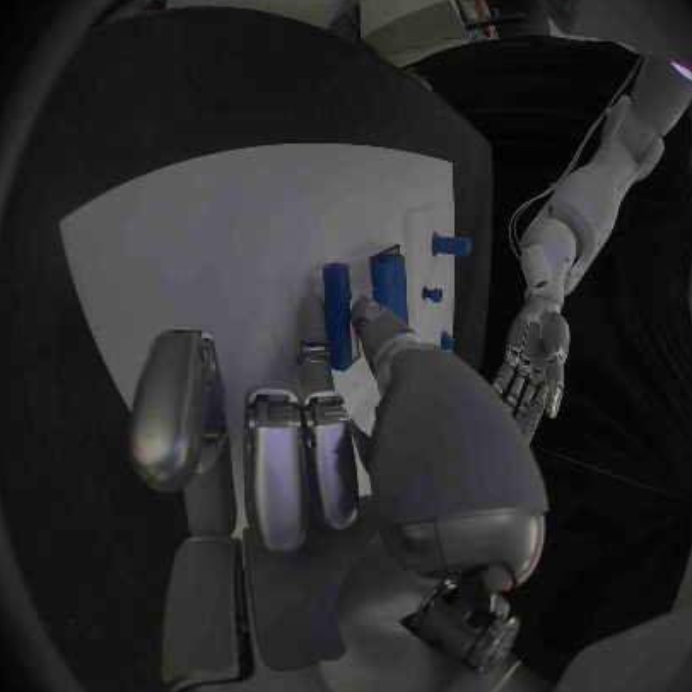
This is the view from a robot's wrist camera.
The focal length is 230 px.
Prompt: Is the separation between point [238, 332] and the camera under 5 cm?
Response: no

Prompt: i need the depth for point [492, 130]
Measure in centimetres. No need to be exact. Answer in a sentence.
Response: Point [492, 130] appears at a camera distance of 94 cm.

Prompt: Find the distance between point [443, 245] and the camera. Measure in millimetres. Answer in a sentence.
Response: The depth of point [443, 245] is 232 mm.

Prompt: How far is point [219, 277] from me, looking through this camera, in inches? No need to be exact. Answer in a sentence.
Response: Along the camera's viewing axis, point [219, 277] is 4 in out.

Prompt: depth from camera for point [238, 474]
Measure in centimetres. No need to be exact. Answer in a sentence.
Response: Seen from the camera, point [238, 474] lies at a depth of 12 cm.

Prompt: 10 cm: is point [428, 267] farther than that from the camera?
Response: yes

